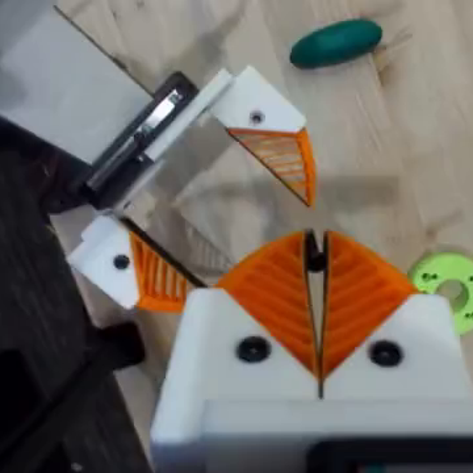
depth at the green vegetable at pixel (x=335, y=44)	45.0 centimeters.
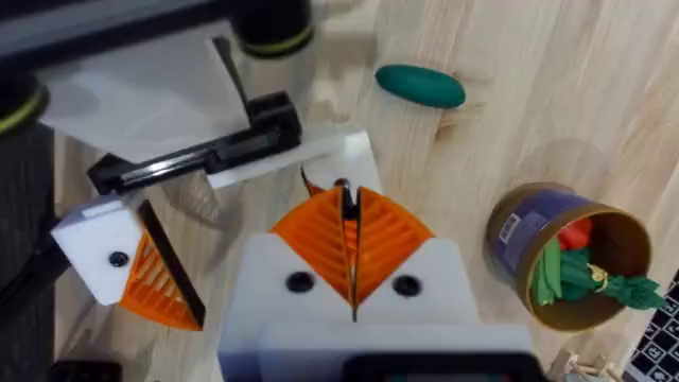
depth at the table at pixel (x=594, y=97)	42.8 centimeters.
